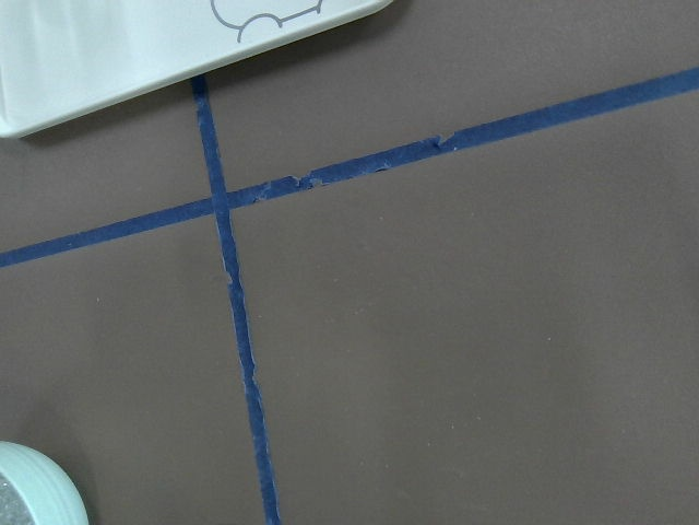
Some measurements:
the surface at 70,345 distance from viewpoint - 33.1 cm
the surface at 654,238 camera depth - 23.3 cm
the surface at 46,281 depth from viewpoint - 33.7 cm
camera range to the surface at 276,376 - 28.8 cm
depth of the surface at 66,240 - 33.2 cm
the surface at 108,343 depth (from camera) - 32.2 cm
